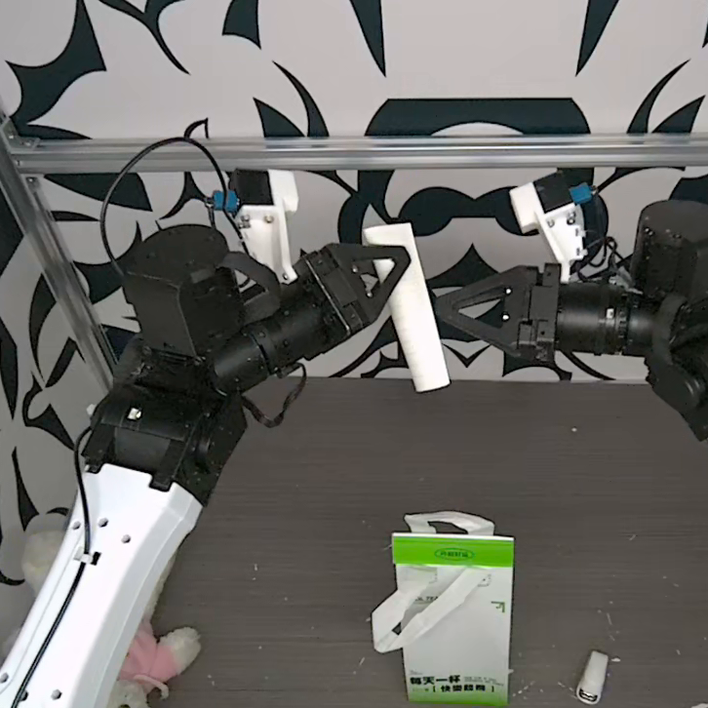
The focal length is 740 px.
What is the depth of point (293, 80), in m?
0.891
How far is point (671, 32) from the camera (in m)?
0.854
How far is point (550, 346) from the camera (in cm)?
57.5
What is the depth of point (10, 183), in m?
0.954
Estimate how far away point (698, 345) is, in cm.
53.5
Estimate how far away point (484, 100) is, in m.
0.910
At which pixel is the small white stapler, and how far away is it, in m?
(591, 686), 0.878 m
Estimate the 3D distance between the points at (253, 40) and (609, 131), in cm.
45.0
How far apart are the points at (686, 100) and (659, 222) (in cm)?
50.7
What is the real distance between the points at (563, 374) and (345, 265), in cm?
76.5
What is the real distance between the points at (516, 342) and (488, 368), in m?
0.687
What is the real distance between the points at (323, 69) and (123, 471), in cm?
63.9
